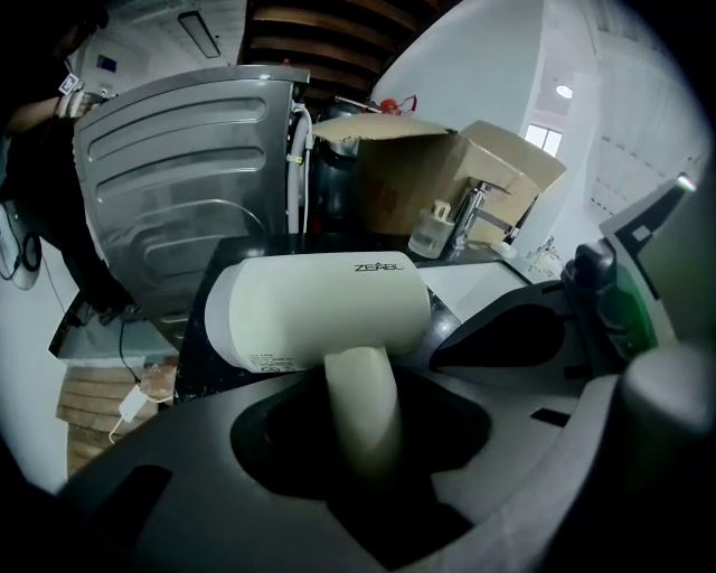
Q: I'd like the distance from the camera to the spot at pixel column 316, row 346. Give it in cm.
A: 8.2 cm
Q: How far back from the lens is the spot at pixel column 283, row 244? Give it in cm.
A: 24.4 cm
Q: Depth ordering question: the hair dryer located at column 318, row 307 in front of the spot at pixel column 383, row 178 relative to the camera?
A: yes
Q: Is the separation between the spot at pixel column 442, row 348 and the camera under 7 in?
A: yes
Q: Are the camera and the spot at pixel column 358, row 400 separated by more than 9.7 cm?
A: no
